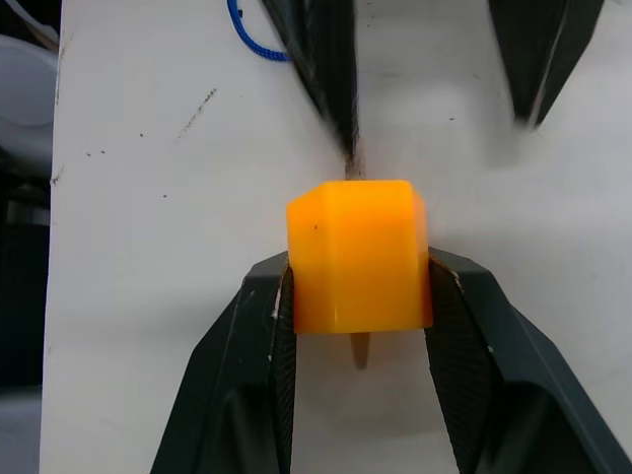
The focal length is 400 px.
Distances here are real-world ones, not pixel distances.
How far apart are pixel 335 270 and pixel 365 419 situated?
0.114 ft

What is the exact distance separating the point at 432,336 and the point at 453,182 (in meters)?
0.043

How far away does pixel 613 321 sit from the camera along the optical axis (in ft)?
0.317

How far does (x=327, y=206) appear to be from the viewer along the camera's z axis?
80 millimetres

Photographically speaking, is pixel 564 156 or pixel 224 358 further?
pixel 564 156

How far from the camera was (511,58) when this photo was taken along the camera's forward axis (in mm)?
88

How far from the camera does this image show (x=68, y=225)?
0.107 meters

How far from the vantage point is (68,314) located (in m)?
0.102

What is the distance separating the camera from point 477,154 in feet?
0.352

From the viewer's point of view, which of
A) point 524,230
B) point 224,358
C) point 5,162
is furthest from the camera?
point 5,162

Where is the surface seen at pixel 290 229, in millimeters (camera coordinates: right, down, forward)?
(-6, -2, 92)

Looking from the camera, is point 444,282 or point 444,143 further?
point 444,143

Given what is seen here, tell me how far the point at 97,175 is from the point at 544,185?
0.402ft

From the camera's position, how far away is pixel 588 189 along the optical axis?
104 mm

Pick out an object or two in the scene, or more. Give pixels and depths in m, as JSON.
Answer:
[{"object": "yellow block", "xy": [359, 254], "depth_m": 0.079}]

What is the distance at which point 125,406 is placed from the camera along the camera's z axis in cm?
9.7

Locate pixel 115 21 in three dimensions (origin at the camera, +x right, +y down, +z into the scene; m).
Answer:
(-0.063, -0.067, 0.123)

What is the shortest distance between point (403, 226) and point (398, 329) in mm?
20
